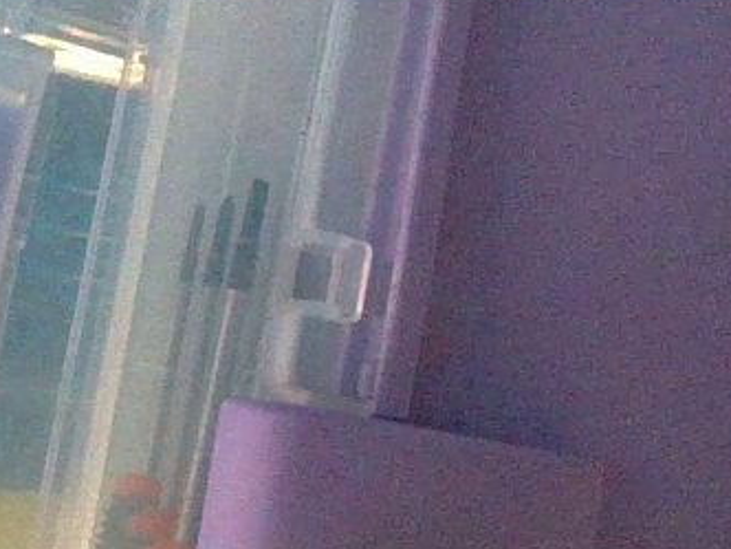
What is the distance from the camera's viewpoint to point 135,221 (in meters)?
0.110

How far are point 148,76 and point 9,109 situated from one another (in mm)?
18

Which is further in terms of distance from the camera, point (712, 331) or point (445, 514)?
point (712, 331)

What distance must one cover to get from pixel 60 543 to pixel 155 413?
0.020 metres

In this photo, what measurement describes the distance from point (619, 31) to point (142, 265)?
73mm

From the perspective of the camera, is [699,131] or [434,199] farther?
[699,131]

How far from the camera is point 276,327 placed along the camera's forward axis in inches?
4.12

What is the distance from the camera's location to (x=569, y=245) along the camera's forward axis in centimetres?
11.5

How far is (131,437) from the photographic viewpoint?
107mm

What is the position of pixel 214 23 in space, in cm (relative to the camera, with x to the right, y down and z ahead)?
(-1.9, -3.2, 11.2)

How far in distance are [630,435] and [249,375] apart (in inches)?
2.06

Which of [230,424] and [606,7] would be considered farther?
[606,7]

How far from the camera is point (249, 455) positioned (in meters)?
0.089

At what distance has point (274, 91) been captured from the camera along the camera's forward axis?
0.361 feet

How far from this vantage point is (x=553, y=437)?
0.110 metres

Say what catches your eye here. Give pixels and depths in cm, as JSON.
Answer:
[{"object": "purple latch", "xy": [401, 530], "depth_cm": 9.0}]

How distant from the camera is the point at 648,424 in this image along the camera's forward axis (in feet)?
0.386

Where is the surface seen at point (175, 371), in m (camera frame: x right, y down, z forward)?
(-0.024, 0.012, 0.107)
